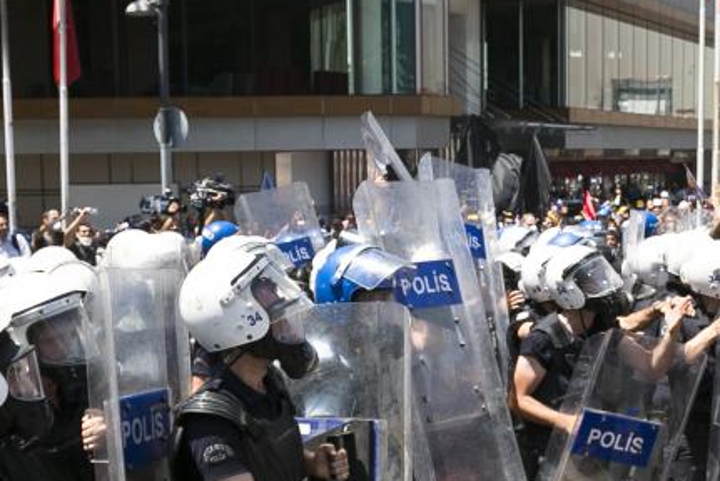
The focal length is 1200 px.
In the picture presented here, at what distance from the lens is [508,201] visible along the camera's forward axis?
14.5 metres

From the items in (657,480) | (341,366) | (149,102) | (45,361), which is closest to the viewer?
(45,361)

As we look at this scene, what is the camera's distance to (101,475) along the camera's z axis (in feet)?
12.0

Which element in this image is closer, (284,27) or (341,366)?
(341,366)

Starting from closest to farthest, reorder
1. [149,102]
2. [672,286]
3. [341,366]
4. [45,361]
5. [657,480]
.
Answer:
[45,361] < [341,366] < [657,480] < [672,286] < [149,102]

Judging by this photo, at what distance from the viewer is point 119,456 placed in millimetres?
3600

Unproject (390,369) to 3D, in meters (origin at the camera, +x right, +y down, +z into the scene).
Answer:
(0.11, 0.45, 4.18)

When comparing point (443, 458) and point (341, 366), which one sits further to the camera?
point (443, 458)

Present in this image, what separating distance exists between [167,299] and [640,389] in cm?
207

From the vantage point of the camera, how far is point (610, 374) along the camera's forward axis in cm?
504

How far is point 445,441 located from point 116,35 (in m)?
25.6

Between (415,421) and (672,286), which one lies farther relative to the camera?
(672,286)

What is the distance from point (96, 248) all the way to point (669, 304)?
25.9 feet

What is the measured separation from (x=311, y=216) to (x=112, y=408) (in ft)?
14.2

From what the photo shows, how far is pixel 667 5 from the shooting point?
43.9 m

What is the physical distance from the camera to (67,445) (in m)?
3.85

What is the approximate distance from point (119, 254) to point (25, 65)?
25.2 metres

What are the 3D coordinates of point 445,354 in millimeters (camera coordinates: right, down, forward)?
(395, 529, 5529)

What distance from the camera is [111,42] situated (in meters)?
29.7

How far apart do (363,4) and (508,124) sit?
225 inches

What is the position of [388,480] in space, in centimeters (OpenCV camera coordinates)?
(10, 82, 410)

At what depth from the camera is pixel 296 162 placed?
3002cm

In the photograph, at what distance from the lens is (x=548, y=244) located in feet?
18.4
